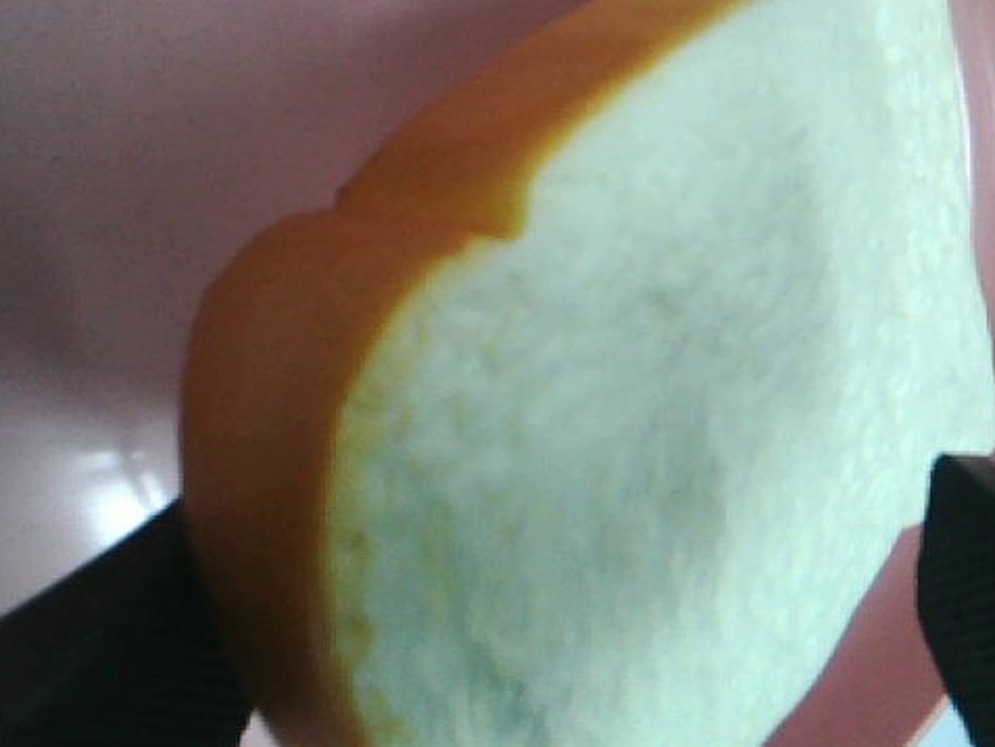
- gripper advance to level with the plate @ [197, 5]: 0.03 meters.
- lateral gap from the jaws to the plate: 0.05 meters to the left.
